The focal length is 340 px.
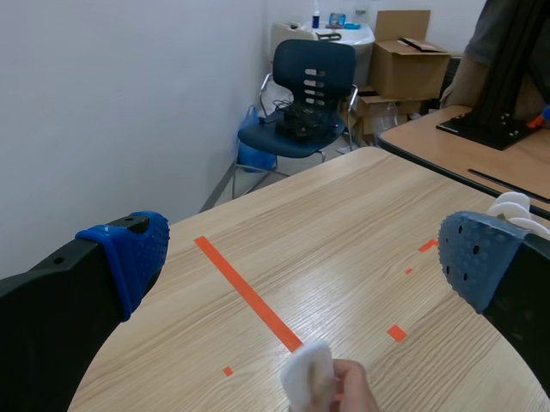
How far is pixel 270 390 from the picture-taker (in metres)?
0.37

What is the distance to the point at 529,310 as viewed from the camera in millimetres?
78

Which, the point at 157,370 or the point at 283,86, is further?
the point at 283,86

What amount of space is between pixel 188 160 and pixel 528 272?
1.39 m

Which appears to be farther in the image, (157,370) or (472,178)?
(472,178)

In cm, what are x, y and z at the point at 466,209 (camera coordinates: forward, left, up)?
(62.6, -35.1, 0.6)

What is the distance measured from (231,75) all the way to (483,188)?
1.16 meters

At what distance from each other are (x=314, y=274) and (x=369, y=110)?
1.61m

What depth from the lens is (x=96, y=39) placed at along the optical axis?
2.752ft

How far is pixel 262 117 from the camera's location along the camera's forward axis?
1760mm

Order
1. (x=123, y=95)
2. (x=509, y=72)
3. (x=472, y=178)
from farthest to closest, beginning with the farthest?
(x=123, y=95) > (x=509, y=72) > (x=472, y=178)

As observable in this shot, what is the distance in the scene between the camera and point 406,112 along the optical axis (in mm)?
2026

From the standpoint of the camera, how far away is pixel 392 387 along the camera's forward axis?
0.37m

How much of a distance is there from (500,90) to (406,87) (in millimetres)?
1152

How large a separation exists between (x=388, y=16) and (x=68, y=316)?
2.37m

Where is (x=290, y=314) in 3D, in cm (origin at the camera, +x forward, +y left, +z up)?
(44.7, -1.7, -13.6)

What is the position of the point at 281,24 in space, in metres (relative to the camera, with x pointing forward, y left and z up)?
(1.695, -0.018, 0.952)

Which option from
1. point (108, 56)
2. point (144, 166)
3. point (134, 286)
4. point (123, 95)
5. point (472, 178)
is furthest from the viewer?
point (144, 166)

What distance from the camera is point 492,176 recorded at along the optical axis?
0.72 metres

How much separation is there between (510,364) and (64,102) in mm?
1004

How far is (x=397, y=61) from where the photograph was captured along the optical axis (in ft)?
5.93

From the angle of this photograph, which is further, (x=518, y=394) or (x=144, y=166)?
(x=144, y=166)

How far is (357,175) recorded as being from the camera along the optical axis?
716mm
